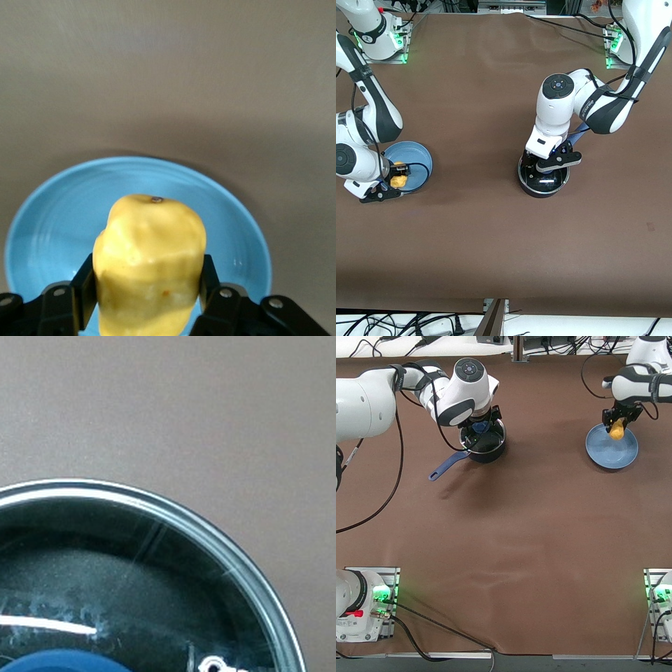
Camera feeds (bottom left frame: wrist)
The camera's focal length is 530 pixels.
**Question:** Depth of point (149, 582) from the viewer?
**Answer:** 26.5 centimetres

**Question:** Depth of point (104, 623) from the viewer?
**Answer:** 25.8 centimetres

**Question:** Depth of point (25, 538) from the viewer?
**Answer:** 24.7 centimetres

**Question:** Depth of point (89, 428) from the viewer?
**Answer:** 28.2 centimetres

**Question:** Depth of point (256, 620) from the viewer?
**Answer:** 21.0 centimetres

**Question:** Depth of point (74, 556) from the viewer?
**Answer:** 25.7 centimetres

